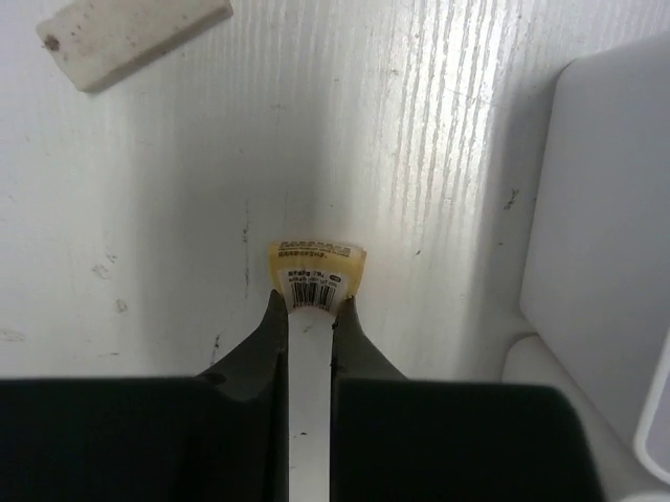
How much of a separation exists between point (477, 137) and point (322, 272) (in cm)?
6.8

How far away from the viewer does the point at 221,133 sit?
0.450 ft

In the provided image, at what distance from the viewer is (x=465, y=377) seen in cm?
16.4

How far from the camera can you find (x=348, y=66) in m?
0.129

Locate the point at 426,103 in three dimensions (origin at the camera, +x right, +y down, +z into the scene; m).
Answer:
(0.030, -0.050, 0.132)

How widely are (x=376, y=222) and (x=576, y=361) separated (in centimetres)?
7.4

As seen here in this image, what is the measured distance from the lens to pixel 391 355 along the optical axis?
0.090m

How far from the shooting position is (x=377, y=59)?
5.06 inches

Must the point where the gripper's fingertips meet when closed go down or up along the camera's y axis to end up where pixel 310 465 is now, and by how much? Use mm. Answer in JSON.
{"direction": "down", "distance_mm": 77}

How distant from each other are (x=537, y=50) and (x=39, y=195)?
17.6 cm

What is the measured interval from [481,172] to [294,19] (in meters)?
0.077

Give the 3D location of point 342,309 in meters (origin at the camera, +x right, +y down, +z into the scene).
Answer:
(0.002, 0.016, 0.130)

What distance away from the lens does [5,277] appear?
157 mm

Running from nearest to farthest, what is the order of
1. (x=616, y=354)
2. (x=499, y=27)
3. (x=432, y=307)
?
1. (x=616, y=354)
2. (x=499, y=27)
3. (x=432, y=307)

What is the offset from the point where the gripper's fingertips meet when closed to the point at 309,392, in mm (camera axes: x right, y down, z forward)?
(-4, 39, 20)

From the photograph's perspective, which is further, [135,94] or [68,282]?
[68,282]

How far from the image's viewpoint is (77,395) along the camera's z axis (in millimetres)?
33

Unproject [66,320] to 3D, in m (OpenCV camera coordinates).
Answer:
(-0.107, 0.025, 0.162)

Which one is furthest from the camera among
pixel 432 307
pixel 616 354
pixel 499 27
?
pixel 432 307

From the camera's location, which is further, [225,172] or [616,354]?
[225,172]

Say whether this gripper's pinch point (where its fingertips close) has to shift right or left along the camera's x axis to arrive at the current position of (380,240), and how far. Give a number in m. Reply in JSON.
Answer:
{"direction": "right", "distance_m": 0.023}

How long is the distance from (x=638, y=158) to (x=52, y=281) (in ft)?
0.627

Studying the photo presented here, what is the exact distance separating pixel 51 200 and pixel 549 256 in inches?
6.79

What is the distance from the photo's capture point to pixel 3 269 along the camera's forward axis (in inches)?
6.14

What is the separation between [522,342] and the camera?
0.153m

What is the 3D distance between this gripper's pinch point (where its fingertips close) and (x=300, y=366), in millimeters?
33

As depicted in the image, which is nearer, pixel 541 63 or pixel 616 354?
pixel 616 354
